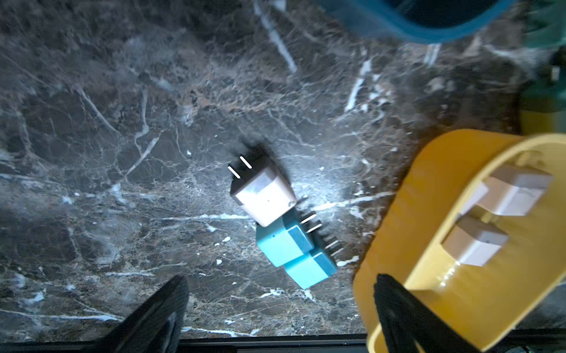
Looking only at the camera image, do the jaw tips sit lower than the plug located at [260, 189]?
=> Yes.
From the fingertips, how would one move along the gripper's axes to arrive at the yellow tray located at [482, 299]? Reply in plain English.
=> It needs 23.2 cm to the right, 13.6 cm down and 7.8 cm forward.
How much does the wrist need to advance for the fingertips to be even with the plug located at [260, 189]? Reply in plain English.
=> 7.5 cm forward.
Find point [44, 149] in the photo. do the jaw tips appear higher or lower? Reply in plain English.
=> In the photo, the jaw tips appear lower than point [44, 149].
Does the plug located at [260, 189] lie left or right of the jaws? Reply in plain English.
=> Looks like left.
